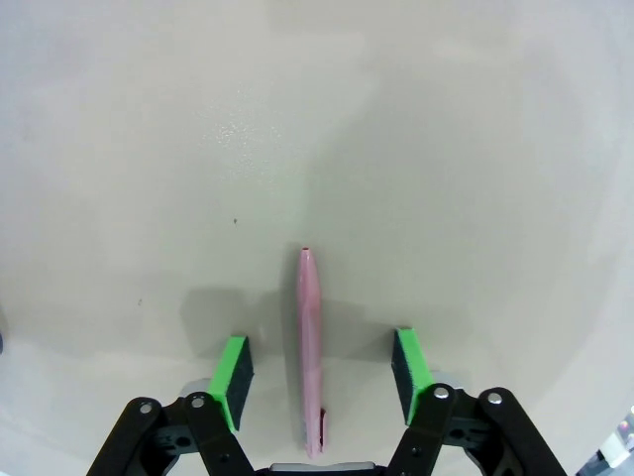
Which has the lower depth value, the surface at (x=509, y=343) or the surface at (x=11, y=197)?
surface at (x=11, y=197)

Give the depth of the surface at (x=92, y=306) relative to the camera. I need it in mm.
144

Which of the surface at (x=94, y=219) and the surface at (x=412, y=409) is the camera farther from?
surface at (x=94, y=219)

